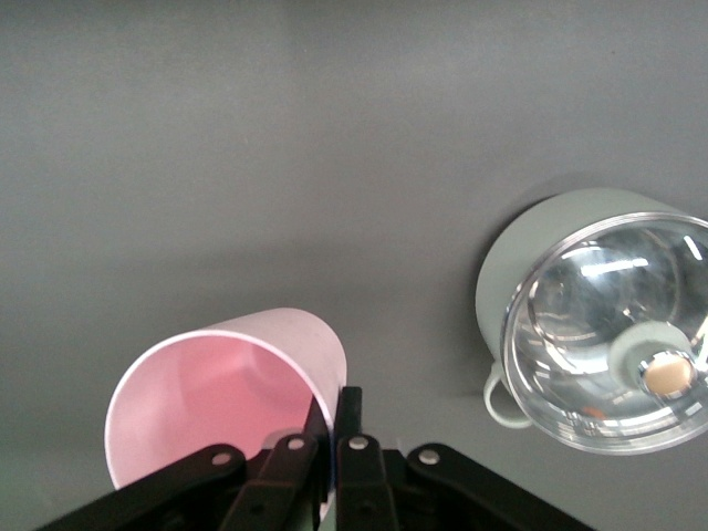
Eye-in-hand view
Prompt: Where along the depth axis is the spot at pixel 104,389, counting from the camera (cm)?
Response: Close to 61.4 centimeters.

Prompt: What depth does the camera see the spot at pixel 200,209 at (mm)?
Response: I'd estimate 520 millimeters.

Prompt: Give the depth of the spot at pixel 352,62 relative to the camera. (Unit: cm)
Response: It's 45.8 centimeters away.

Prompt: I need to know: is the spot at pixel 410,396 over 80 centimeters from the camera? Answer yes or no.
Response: No

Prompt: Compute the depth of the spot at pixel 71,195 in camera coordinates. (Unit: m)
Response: 0.522 meters from the camera.

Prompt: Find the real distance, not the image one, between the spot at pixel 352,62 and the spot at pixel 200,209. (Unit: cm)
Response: Roughly 24.6 centimeters in a straight line.

